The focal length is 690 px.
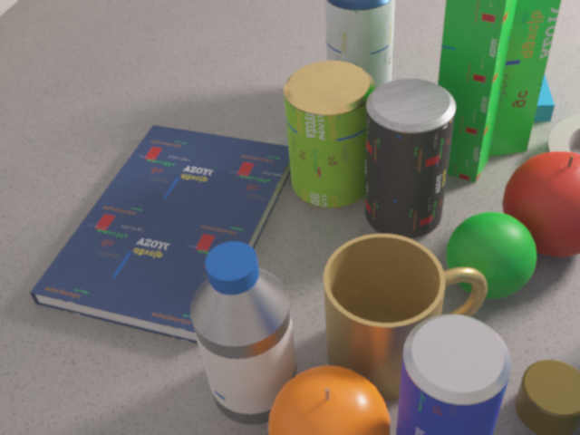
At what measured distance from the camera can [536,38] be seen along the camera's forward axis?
1.834ft

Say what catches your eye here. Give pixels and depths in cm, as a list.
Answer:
- can (407, 156): 50.8 cm
- bottle (243, 333): 40.0 cm
- cylinder (549, 398): 43.4 cm
- mug (385, 295): 50.9 cm

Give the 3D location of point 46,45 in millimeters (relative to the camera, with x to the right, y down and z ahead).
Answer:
(-300, -212, 845)

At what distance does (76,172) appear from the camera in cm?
67.0

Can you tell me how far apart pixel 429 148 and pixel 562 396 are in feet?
0.630

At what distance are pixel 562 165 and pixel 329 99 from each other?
0.602 feet

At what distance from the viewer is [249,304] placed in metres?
0.398

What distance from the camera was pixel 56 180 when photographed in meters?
0.663

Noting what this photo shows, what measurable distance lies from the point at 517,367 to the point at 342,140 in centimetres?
21.7

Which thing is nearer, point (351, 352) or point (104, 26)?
point (351, 352)

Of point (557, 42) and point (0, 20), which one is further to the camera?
point (0, 20)

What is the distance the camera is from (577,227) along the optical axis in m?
0.504

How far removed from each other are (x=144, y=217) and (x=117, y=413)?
180mm

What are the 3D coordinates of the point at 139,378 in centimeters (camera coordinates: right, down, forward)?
(-11.0, 11.7, 50.0)

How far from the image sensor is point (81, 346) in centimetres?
52.4

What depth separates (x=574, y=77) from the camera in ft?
2.378

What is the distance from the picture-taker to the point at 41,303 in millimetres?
555

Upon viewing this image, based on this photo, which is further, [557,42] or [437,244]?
[557,42]
